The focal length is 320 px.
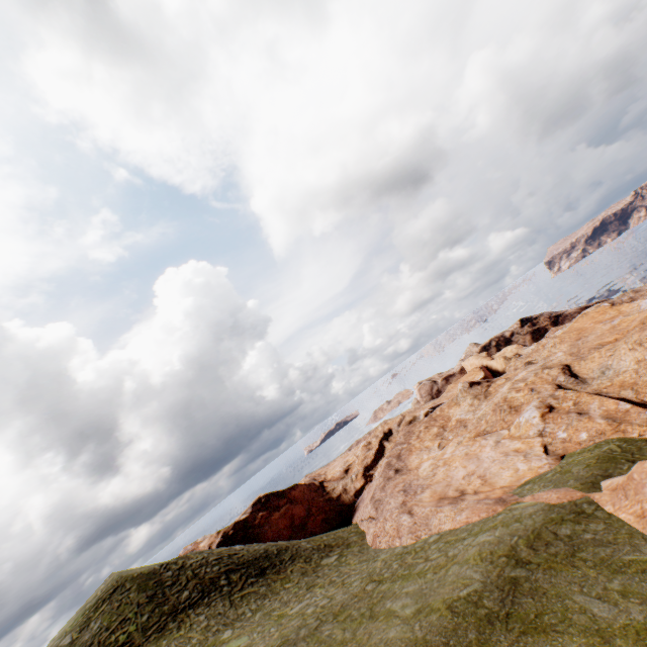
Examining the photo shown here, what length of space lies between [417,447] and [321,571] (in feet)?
73.1

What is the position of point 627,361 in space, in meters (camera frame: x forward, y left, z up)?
(26.05, -24.46, -3.05)

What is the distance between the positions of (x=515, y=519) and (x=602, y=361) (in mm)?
20311

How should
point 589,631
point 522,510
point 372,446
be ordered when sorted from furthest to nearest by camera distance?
1. point 372,446
2. point 522,510
3. point 589,631

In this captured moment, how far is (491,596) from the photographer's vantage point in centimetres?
1112

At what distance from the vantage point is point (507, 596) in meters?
10.9

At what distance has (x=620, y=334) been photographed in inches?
1294

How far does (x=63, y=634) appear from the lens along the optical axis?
78.5ft

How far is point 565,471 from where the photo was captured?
18.9 metres

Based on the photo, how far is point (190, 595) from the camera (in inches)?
933

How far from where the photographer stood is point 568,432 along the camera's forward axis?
75.6 feet

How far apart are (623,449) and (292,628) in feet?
66.7

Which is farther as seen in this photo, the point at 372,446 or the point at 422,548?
the point at 372,446

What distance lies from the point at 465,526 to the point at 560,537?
690 cm

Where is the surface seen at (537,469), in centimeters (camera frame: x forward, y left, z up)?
(2141, -1415, -967)

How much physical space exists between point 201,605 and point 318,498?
95.8ft

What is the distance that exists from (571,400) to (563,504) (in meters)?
13.7

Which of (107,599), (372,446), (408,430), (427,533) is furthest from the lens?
(372,446)

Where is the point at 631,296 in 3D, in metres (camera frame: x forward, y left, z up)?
(51.47, -48.98, 4.26)

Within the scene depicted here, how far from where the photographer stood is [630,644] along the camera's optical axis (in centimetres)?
771

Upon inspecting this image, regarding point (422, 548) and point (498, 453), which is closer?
point (422, 548)

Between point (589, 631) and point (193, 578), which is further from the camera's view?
point (193, 578)

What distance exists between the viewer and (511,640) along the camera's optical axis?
925cm
